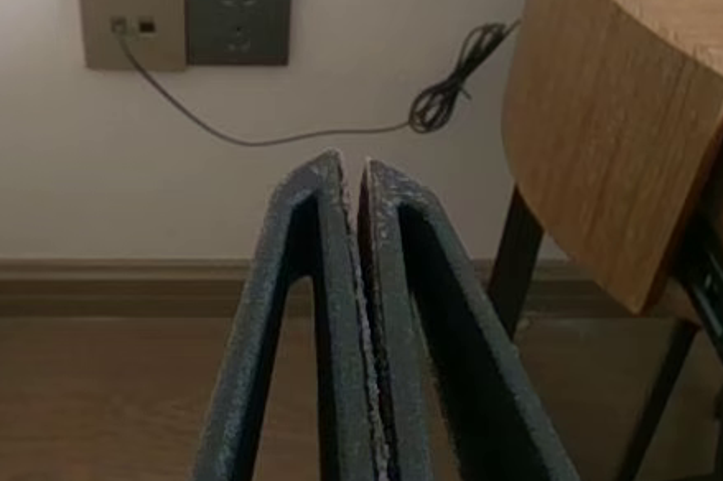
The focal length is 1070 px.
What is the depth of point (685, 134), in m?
0.489
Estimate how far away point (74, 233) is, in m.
1.040
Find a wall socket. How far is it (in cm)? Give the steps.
Location: (127, 0)
Endpoints: (81, 22), (185, 22)
Apparent span = 185 - 81 = 104 px
Actual span ≈ 8.5 cm
Depth = focal length × actual span / apparent span = 1070 × 8.5 / 104 = 87.5 cm
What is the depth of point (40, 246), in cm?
104.8
